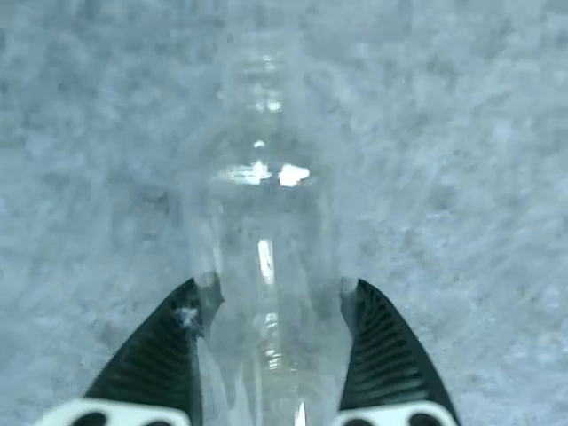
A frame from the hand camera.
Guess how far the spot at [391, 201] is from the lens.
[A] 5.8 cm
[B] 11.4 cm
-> B
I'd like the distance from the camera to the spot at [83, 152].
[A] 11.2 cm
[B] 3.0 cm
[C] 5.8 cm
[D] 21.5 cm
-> A
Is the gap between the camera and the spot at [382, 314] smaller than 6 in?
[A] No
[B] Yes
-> B
